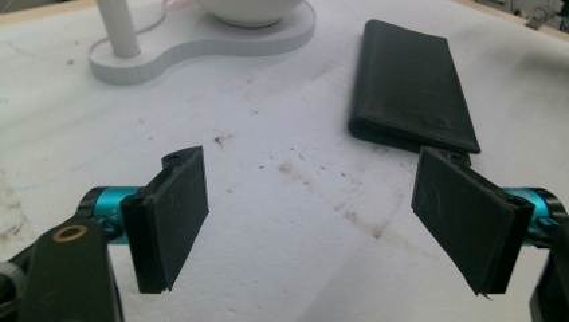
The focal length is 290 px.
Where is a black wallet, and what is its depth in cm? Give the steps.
Location: (409, 109)
Edges: (355, 78), (464, 98)
Size in pixels = sqrt((464 - 355)**2 + (98 - 78)**2) = 111 px
Physical size ~ 9.3 cm
Distance = focal length * physical size / size in pixels = 290 * 9.3 / 111 = 24.3 cm
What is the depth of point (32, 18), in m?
0.284
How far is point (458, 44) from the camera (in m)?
0.361
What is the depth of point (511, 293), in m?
0.154
